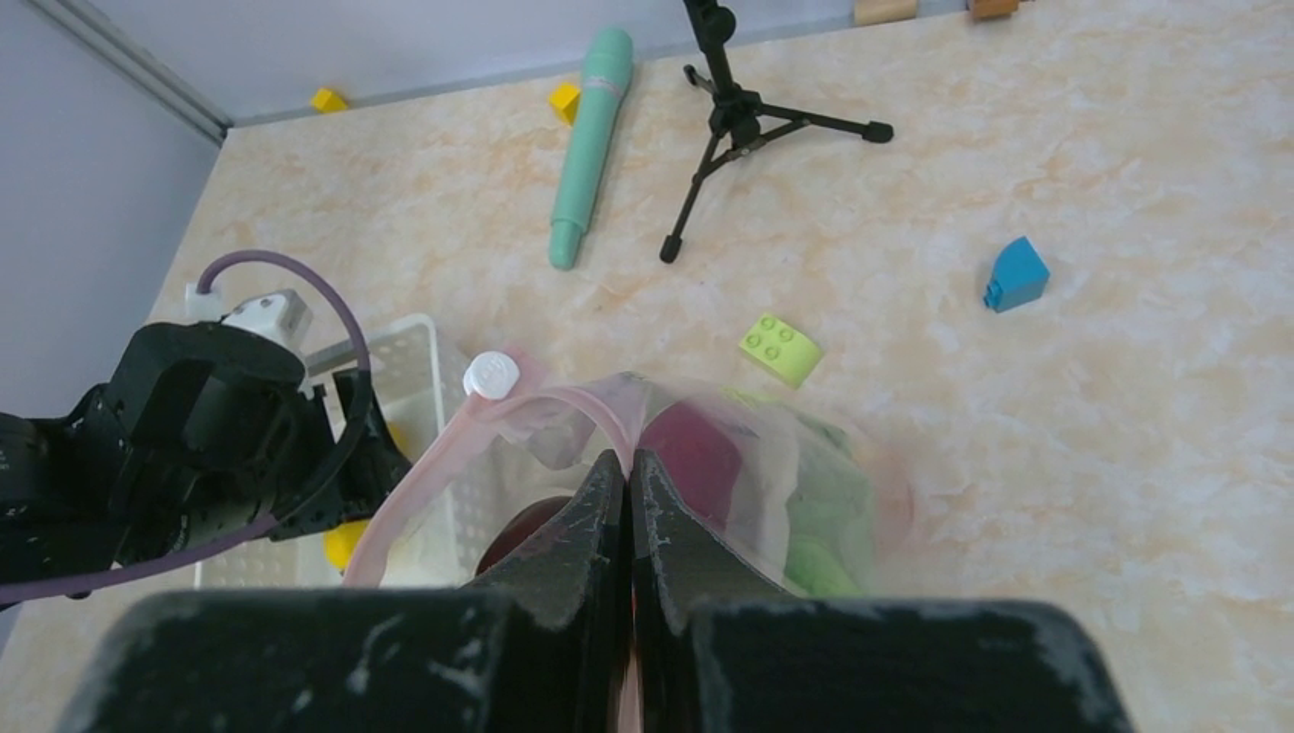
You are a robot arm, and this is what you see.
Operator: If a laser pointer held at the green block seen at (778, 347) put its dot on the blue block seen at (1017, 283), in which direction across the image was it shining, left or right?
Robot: right
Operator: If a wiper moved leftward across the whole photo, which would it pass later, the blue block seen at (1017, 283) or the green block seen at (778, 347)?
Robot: the green block
